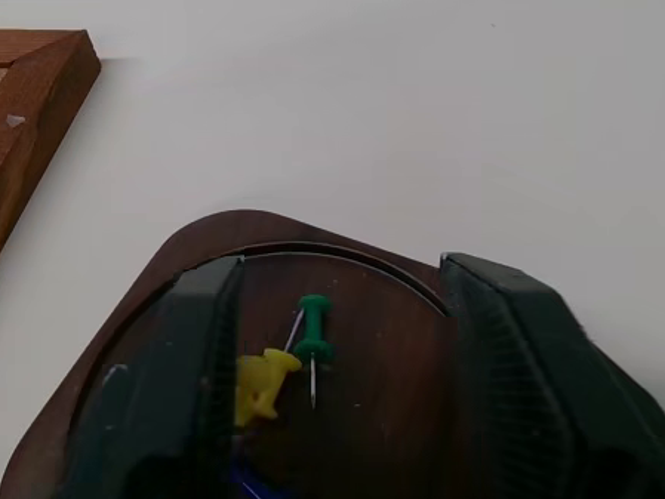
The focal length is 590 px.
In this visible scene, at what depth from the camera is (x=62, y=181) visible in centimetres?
16.3

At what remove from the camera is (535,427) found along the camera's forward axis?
0.068 metres

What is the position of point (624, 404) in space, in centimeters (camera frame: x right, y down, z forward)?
(3.1, 1.7, 6.5)

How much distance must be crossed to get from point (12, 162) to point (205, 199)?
0.178 feet

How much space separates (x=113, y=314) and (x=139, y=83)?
3.88 inches

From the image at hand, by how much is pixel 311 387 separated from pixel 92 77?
0.129 metres

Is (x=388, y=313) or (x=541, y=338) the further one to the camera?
(x=388, y=313)

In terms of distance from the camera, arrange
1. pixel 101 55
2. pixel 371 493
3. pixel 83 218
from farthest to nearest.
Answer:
pixel 101 55
pixel 83 218
pixel 371 493

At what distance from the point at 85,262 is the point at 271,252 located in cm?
5.1

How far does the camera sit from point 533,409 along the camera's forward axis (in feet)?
0.225

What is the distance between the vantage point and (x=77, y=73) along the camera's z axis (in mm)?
177

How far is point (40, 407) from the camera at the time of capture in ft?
0.416

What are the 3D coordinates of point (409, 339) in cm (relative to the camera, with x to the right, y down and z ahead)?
(1.6, 1.9, 12.5)

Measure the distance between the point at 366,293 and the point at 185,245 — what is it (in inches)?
1.70

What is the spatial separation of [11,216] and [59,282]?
2.6 cm

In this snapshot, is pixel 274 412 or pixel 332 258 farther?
pixel 332 258

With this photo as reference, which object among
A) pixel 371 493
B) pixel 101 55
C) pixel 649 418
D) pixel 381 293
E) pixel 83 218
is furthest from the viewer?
pixel 101 55

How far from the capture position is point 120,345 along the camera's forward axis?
0.114m

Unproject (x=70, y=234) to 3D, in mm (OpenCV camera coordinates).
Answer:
(-71, -4, 153)

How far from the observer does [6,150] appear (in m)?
0.152

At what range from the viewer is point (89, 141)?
171 millimetres

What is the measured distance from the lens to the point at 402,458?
112 mm
